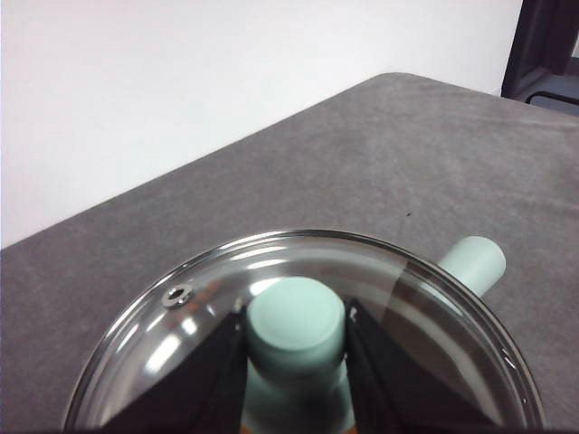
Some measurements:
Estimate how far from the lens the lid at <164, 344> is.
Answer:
about 163 mm
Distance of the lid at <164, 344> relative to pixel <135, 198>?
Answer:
about 384 mm
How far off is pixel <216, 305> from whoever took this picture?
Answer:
about 175 mm
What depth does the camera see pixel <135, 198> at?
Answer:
about 511 mm
